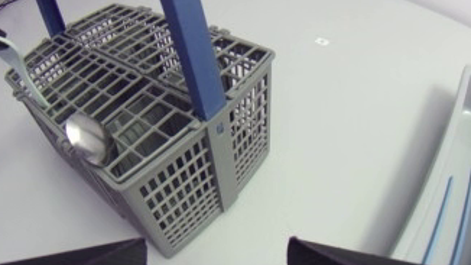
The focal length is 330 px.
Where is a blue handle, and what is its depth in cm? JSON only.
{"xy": [188, 18], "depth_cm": 14.9}
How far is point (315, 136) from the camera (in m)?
0.332
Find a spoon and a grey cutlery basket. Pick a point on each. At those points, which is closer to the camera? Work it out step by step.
Spoon: at (87, 138), depth ≈ 16.9 cm
Grey cutlery basket: at (163, 133), depth ≈ 19.2 cm
Compare the depths: 16.9 < 19.2
Closer: spoon
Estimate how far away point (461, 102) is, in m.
0.267
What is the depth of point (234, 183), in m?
0.267
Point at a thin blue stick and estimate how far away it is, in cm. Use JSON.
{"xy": [439, 220], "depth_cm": 25.0}
